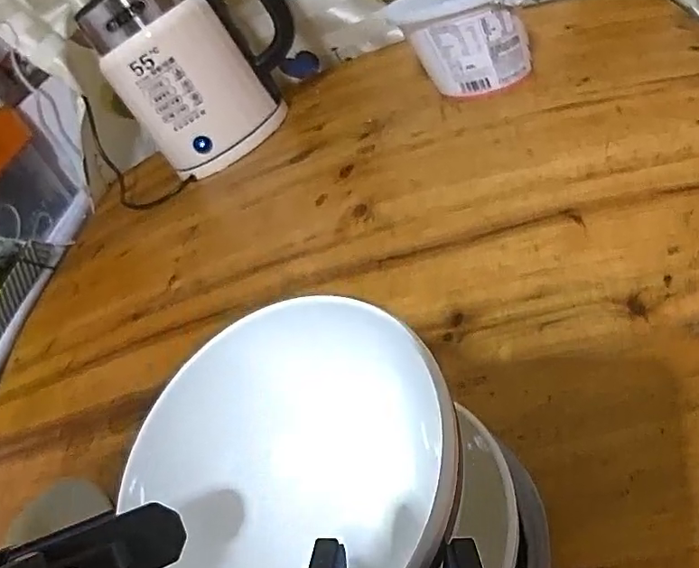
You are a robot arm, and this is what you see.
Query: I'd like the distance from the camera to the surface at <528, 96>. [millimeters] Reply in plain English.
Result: The z-distance from the camera to the surface at <528, 96> is 413 millimeters.
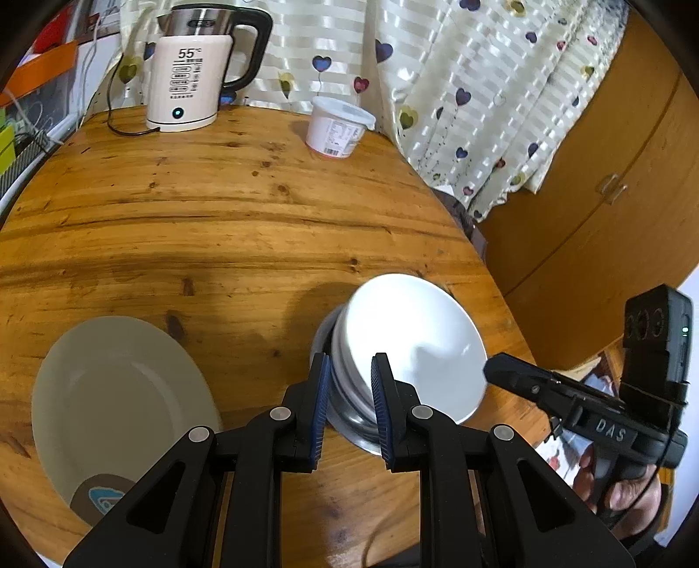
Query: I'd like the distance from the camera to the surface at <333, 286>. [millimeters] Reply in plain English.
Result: The z-distance from the camera to the surface at <333, 286> is 267 millimeters.
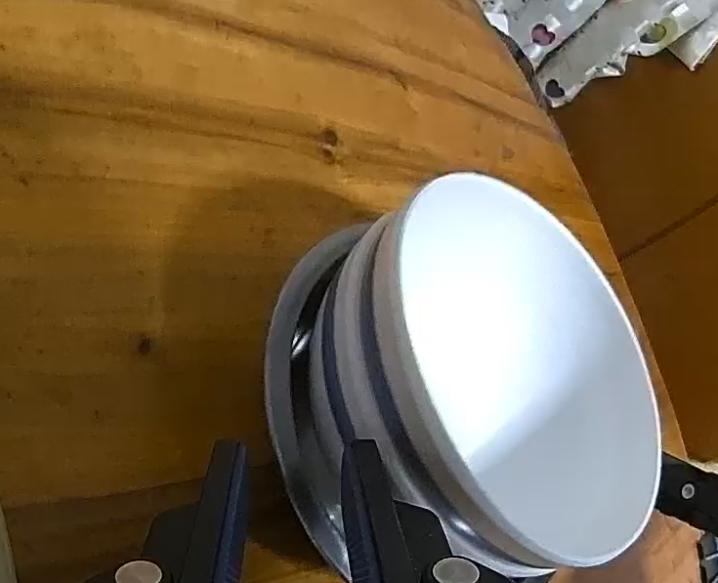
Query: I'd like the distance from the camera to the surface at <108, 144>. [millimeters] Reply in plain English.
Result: The z-distance from the camera to the surface at <108, 144> is 189 millimeters.
